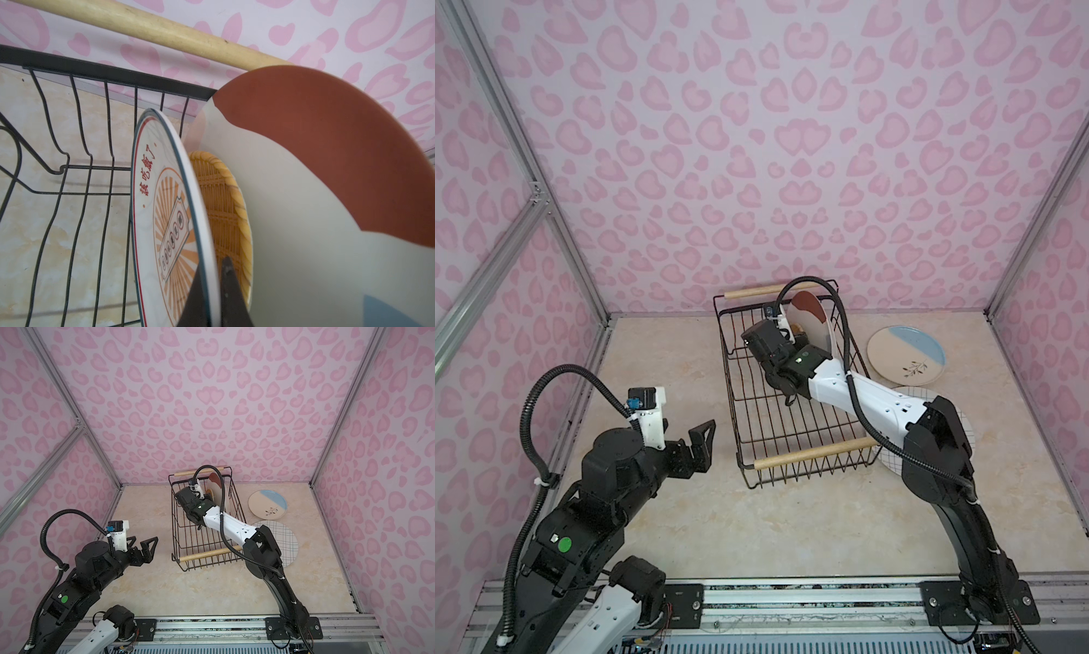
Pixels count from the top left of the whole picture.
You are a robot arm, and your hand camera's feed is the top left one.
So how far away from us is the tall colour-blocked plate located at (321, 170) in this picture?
Approximately 110 millimetres
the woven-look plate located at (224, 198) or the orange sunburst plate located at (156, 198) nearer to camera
The woven-look plate
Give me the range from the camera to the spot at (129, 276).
Approximately 221 millimetres
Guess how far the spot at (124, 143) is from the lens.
Approximately 301 millimetres
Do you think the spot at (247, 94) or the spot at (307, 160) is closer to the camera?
The spot at (307, 160)
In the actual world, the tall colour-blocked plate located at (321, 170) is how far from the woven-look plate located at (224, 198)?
Approximately 70 millimetres
